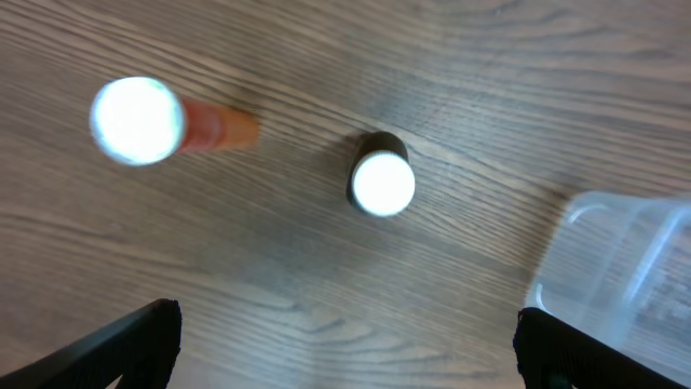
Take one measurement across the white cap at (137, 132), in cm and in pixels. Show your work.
Actual span ~ 3.4 cm
Edge pixels: (137, 77), (137, 164)
Span in pixels = 164 - 77 = 87 px
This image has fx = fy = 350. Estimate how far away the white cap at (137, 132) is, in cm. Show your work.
Depth = focal length * actual span / span in pixels = 350 * 3.4 / 87 = 13.7 cm
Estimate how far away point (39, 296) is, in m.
0.29
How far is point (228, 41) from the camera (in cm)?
26.2
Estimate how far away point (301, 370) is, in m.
0.30
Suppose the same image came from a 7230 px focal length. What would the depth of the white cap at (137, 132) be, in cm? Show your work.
Depth = focal length * actual span / span in pixels = 7230 * 3.4 / 87 = 282.6 cm
